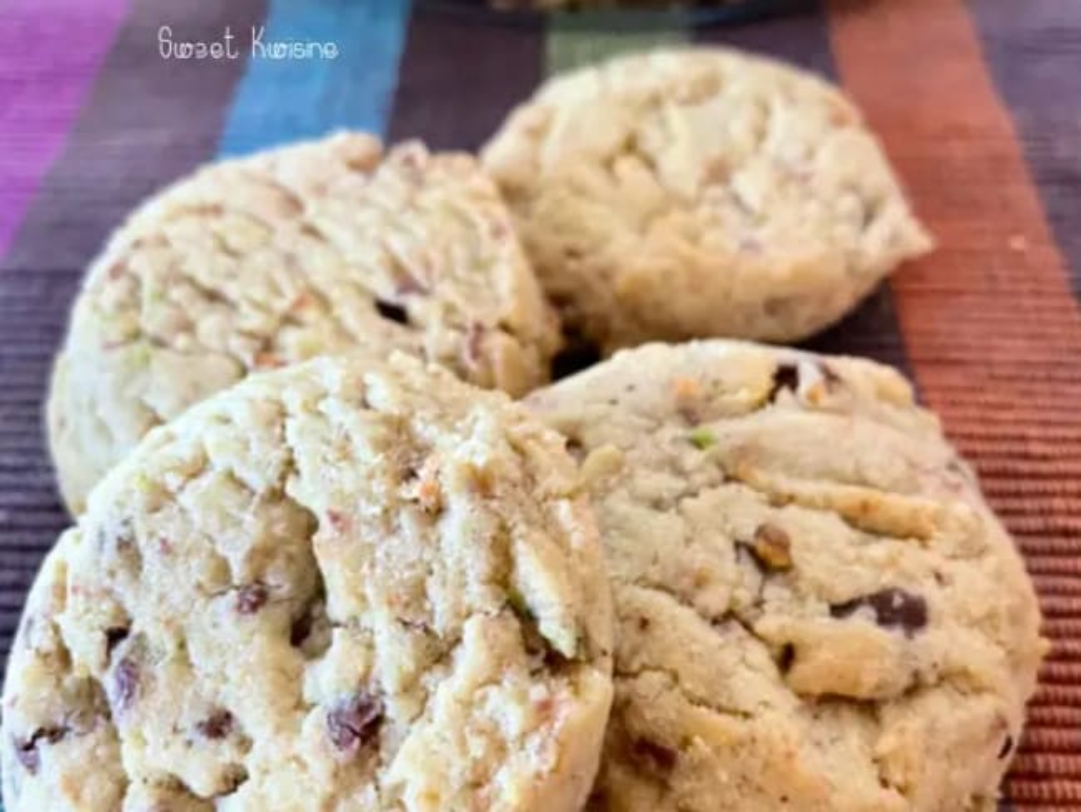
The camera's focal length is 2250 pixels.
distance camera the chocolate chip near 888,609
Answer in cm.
26.7 centimeters
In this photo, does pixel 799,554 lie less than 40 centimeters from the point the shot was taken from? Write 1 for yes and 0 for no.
1
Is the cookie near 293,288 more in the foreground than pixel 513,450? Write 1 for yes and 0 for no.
0
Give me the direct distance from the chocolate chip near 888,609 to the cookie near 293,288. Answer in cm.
9.2 centimeters
